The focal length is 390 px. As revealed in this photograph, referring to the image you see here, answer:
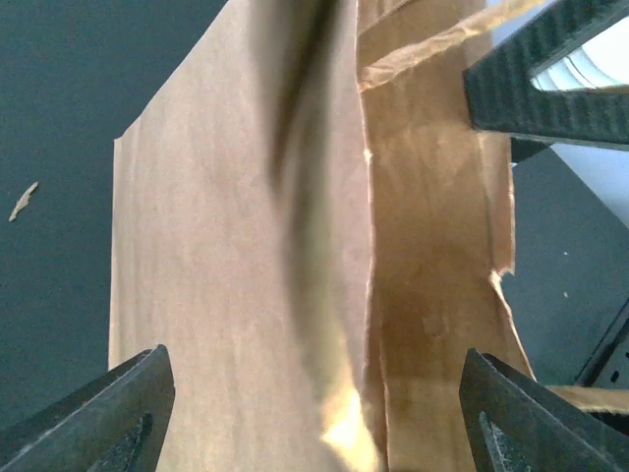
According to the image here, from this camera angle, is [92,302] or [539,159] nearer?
[92,302]

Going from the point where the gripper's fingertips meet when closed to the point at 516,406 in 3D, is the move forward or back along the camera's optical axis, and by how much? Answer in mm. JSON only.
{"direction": "back", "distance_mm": 26}

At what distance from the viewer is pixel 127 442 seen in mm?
79

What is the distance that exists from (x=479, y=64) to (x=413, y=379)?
8.7 cm

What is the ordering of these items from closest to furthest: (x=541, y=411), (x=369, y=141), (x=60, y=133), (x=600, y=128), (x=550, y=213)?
(x=541, y=411) < (x=600, y=128) < (x=369, y=141) < (x=60, y=133) < (x=550, y=213)

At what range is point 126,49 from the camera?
1.362 ft

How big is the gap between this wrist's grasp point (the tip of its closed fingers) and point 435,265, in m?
0.042

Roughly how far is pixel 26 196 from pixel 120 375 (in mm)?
351

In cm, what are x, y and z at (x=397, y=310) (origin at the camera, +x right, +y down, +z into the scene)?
(2.4, 2.1, 11.2)

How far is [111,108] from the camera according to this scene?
1.274 feet

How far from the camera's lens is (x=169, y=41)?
43.3cm

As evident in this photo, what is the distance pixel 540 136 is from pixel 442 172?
0.079 ft

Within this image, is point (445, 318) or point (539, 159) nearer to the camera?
point (445, 318)

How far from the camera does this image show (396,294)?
0.369ft

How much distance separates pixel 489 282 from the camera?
9.5cm

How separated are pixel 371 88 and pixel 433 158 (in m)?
0.031

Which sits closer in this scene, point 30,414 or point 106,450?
point 106,450

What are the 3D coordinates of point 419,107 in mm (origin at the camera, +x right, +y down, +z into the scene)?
(29, -37, 108)

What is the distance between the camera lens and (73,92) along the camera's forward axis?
384 millimetres

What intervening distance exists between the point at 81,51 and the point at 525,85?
460 millimetres

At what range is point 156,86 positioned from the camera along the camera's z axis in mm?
409

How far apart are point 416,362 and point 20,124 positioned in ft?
1.386

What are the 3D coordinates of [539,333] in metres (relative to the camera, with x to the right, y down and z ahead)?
(0.248, 0.106, 0.424)

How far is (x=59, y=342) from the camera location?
31.0cm

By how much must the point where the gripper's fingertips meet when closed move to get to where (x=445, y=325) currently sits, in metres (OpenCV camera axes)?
(0.034, -0.010, 0.007)

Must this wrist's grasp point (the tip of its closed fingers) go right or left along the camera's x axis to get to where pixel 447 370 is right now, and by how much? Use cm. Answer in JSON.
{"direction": "right", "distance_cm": 3.5}

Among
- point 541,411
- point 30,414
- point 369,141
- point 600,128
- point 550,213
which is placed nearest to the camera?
point 541,411
